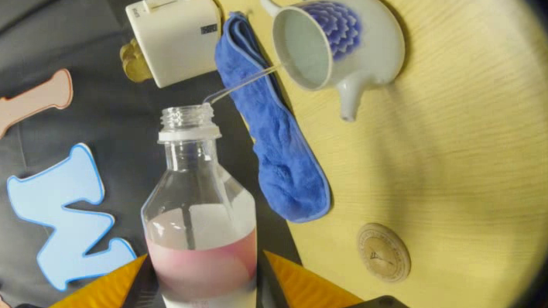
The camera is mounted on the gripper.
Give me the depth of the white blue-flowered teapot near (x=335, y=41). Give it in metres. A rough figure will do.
0.12
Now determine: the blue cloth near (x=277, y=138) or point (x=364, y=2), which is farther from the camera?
blue cloth near (x=277, y=138)
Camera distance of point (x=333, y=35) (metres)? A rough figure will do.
0.12
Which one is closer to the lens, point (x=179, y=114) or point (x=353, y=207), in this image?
point (x=179, y=114)
